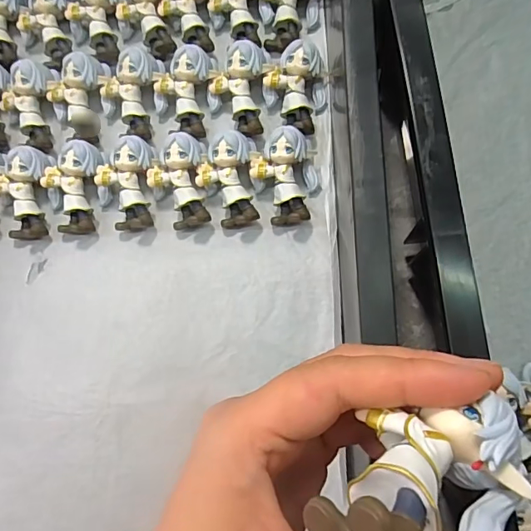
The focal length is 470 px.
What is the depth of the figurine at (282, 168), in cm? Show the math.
Edge pixels: (284, 124), (284, 226)
Real size ≈ 6.7 cm
Size in the image = 226 − 124 = 102 px
Distance = focal length × real size ÷ size in the image = 470 × 6.7 ÷ 102 = 30.9 cm
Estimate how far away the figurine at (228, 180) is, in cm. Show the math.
Edge pixels: (221, 131), (231, 229)
Real size ≈ 6.5 cm
Size in the image = √((231 − 221)² + (229 − 131)²) = 99 px
Distance = focal length × real size ÷ size in the image = 470 × 6.5 ÷ 99 = 30.9 cm
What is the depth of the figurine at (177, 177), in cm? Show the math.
Edge pixels: (173, 132), (182, 230)
Real size ≈ 6.6 cm
Size in the image = √((182 − 173)² + (230 − 132)²) = 98 px
Distance = focal length × real size ÷ size in the image = 470 × 6.6 ÷ 98 = 31.7 cm
